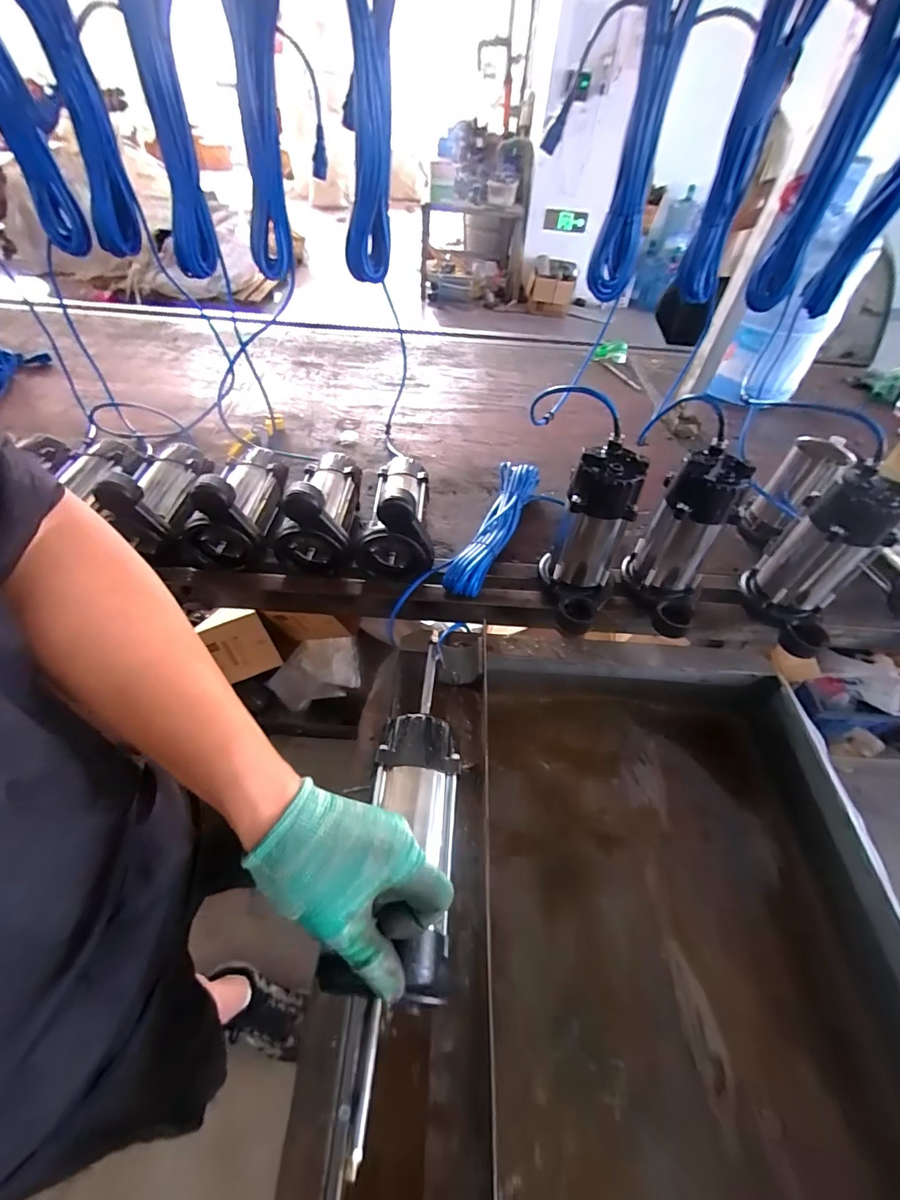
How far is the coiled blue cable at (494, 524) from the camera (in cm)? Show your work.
Opposite edges: (526, 464), (456, 595)
Physical size ≈ 26.4 cm
Size in pixels = sqrt((526 - 456)^2 + (595 - 464)^2) = 149 px
Focal length ≈ 460 px
Distance from the camera = focal length * physical size / size in pixels = 460 * 26.4 / 149 = 81.5 cm
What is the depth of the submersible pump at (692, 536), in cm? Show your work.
Opposite edges: (721, 442), (648, 612)
Physical size ≈ 26.4 cm
Size in pixels = sqrt((721 - 648)^2 + (612 - 442)^2) = 185 px
Distance from the camera = focal length * physical size / size in pixels = 460 * 26.4 / 185 = 65.6 cm
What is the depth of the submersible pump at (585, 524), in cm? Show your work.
Opposite edges: (623, 443), (558, 623)
Physical size ≈ 27.2 cm
Size in pixels = sqrt((623 - 558)^2 + (623 - 443)^2) = 191 px
Distance from the camera = focal length * physical size / size in pixels = 460 * 27.2 / 191 = 65.5 cm
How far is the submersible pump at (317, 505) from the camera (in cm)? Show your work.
Opposite edges: (330, 451), (308, 573)
Physical size ≈ 20.6 cm
Size in pixels = sqrt((330 - 308)^2 + (573 - 451)^2) = 124 px
Distance from the camera = focal length * physical size / size in pixels = 460 * 20.6 / 124 = 76.4 cm
